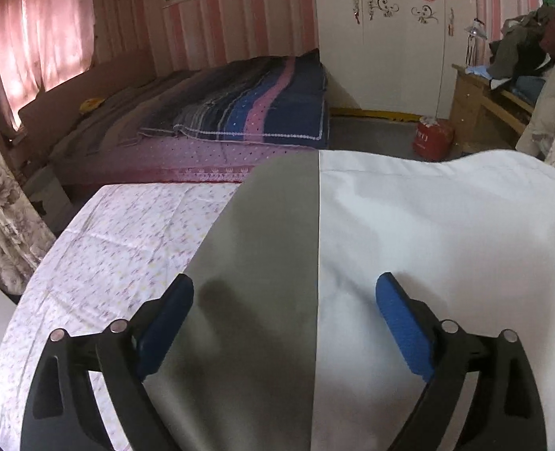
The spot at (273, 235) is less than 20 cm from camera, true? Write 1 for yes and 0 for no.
1
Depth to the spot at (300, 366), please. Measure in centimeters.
9.3 cm.
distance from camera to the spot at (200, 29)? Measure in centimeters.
210.5 cm.
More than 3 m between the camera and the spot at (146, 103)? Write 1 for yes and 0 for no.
0
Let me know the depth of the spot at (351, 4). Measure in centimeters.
135.4 cm.
